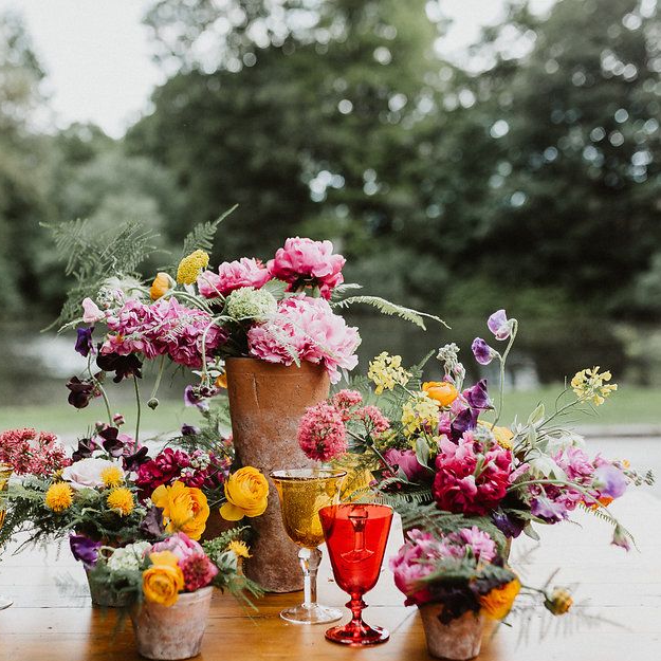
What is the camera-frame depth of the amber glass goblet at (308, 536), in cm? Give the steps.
Opposite edges: (307, 468), (307, 624)
Actual size parallel to the image plane ≈ 20.9 cm
Size in the image = 624 - 468 = 156 px
Focal length ≈ 830 px
Depth = focal length × actual size / size in the image = 830 × 20.9 / 156 = 111.2 cm
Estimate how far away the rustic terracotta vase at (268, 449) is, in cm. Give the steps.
Opposite edges: (276, 364), (276, 593)
Actual size parallel to the image plane ≈ 34.6 cm
Size in the image = 593 - 364 = 229 px
Depth = focal length × actual size / size in the image = 830 × 34.6 / 229 = 125.4 cm
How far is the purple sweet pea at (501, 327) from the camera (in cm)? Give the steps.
Opposite edges: (492, 313), (509, 337)
Actual size parallel to the image plane ≈ 4.2 cm
Size in the image = √((509 - 492)² + (337 - 313)²) = 29 px
Depth = focal length × actual size / size in the image = 830 × 4.2 / 29 = 120.2 cm
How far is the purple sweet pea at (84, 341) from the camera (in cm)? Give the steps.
Opposite edges: (85, 326), (82, 356)
Actual size parallel to the image plane ≈ 4.6 cm
Size in the image = √((85 - 82)² + (356 - 326)²) = 30 px
Depth = focal length × actual size / size in the image = 830 × 4.6 / 30 = 127.3 cm
